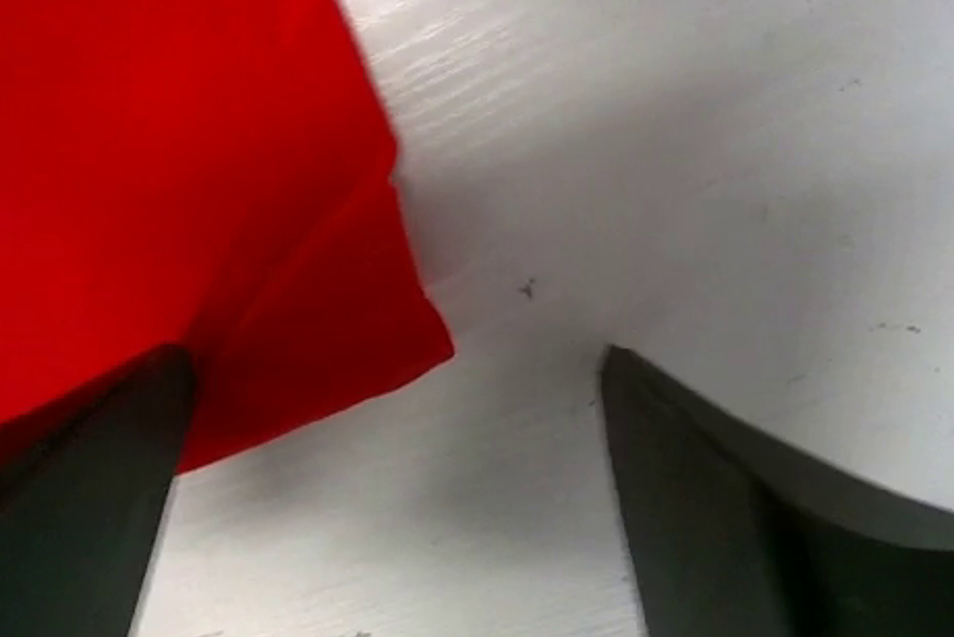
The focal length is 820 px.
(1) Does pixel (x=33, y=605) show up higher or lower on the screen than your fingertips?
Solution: lower
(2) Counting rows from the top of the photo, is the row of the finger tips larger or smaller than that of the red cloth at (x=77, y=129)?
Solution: larger
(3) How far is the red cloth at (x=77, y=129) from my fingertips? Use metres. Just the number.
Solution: 0.069
